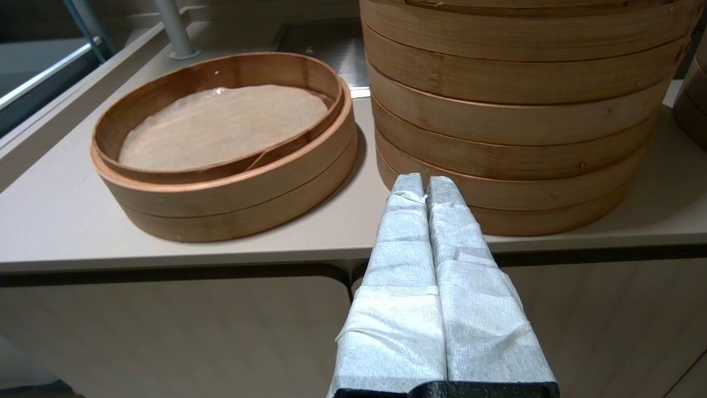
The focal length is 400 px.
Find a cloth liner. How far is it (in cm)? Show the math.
Pixel: (221, 125)
Edges: (120, 149), (322, 100)
Span in pixels = √((322 − 120)² + (149 − 100)²) = 208 px
True span ≈ 23.5 cm
Depth = focal length × true span / span in pixels = 400 × 23.5 / 208 = 45.2 cm
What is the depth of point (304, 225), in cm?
39.4
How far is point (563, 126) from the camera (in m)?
0.287
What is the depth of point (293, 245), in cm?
37.7
